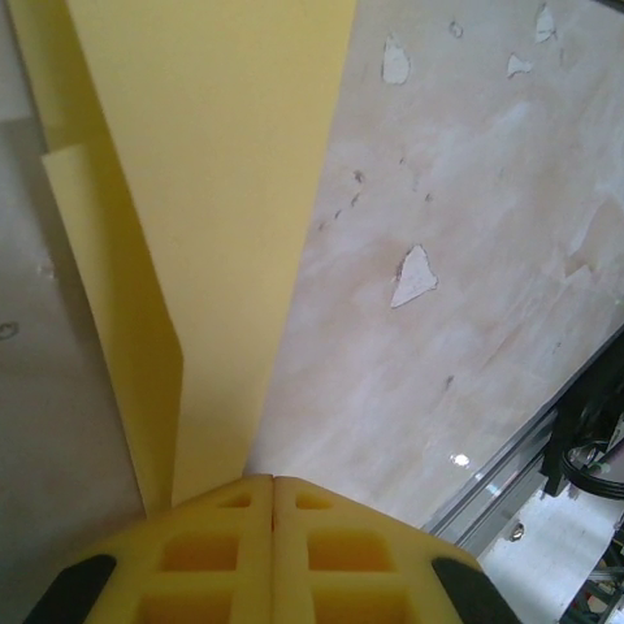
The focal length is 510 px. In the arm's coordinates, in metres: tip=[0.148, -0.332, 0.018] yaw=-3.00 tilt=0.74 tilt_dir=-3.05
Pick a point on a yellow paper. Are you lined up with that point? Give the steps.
Yellow paper: at (217, 91)
Going straight down, the gripper lands at: (256, 488)
Gap right in the picture ~ -0.007 m
Gap up in the picture ~ 0.070 m
Picture right, in the arm's axes = (cos(yaw), sin(yaw)) = (cos(-3.00), sin(-3.00)) = (-0.990, -0.141)
Picture up, in the arm's axes = (-sin(yaw), cos(yaw)) = (0.141, -0.990)
Move = gap right * picture right + gap up * picture up = -0.007 * (-0.990, -0.141) + 0.070 * (0.141, -0.990) = (0.017, -0.068) m
Target = tip + move = (0.148, -0.332) + (0.017, -0.068) = (0.165, -0.400) m
Length of the move = sqrt(0.017**2 + (-0.068)**2) = 0.070 m
Lined up (within 0.02 m)? 0.070 >= 0.02, so no
